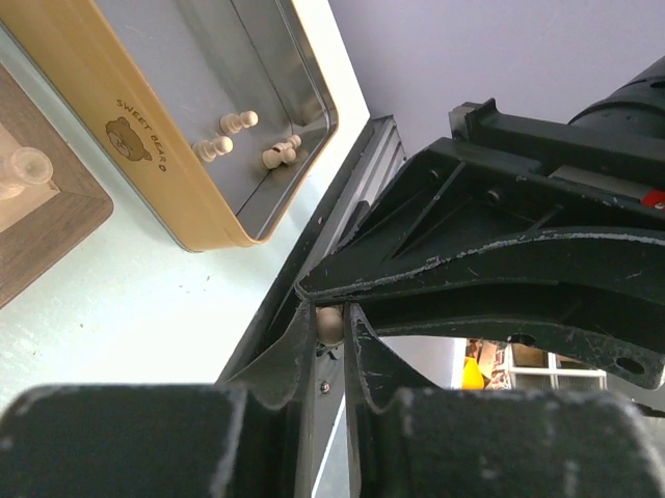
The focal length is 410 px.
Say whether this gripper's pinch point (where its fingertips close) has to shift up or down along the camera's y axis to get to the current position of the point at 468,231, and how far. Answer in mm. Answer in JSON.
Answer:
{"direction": "up", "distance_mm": 25}

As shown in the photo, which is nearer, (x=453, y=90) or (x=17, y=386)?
(x=17, y=386)

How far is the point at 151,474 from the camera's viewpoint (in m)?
0.030

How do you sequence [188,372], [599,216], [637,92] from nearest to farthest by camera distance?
[599,216]
[637,92]
[188,372]

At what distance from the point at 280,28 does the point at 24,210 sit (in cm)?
24.5

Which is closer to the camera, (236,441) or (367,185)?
(236,441)

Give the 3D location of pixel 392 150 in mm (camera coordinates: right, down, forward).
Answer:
(88, -159, 637)

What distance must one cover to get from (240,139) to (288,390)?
0.940ft

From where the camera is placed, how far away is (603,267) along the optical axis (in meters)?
0.112

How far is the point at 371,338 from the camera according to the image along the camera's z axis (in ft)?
0.337

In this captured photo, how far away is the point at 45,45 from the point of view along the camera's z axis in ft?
0.623

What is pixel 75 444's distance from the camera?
0.031 m

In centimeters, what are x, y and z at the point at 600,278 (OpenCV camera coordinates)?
(7.5, 0.8, 11.5)

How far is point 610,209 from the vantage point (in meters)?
0.112

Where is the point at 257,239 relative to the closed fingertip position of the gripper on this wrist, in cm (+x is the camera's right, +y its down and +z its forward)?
(-4.8, -2.6, 10.9)

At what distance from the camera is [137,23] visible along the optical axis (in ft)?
0.818

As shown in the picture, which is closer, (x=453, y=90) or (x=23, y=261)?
(x=23, y=261)

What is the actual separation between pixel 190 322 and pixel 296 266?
13.8cm

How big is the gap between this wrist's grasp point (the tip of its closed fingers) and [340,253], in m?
0.022

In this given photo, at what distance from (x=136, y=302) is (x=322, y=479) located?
0.636ft

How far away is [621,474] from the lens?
0.030 m

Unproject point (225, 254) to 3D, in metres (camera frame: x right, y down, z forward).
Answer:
(-0.083, 0.002, 0.305)

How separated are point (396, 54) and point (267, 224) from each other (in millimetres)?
432

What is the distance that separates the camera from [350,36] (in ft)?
1.908

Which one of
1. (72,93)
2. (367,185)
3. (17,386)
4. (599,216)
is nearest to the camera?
(599,216)

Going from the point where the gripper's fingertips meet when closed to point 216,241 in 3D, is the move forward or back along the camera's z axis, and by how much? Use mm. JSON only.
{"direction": "forward", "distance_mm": 104}

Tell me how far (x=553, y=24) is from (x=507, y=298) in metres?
0.516
